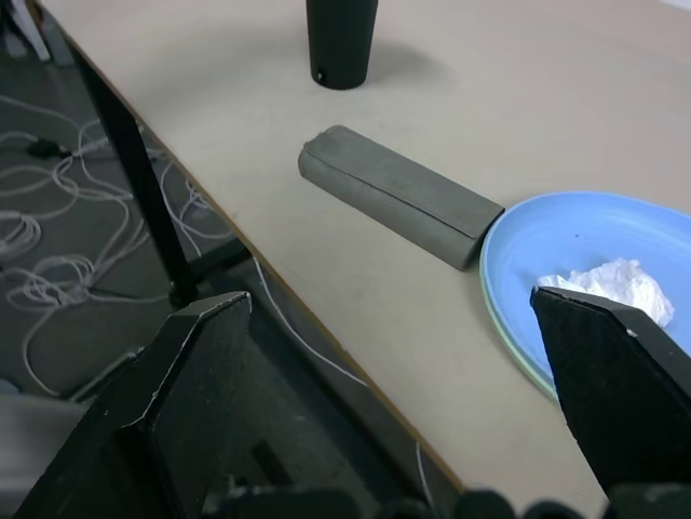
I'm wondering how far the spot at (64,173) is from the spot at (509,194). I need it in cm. 140.4 cm
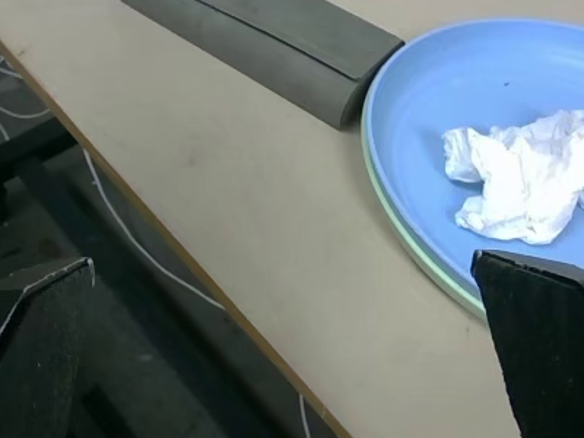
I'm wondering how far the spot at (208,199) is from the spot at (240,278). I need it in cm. 4.1 cm
